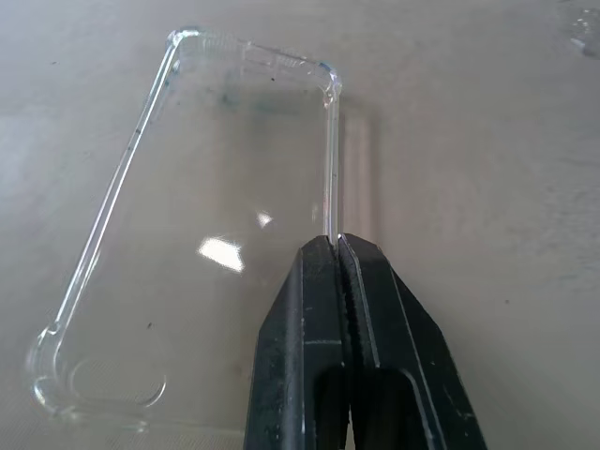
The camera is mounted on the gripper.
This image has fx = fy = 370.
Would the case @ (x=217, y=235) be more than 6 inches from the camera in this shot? no
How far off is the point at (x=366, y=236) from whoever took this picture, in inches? ~4.2 inches
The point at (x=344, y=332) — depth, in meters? ~0.064 meters
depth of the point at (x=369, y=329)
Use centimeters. ~6.2 centimeters
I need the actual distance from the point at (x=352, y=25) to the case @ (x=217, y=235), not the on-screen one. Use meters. ~0.110 meters
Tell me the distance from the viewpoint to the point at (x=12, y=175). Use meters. ~0.112 meters
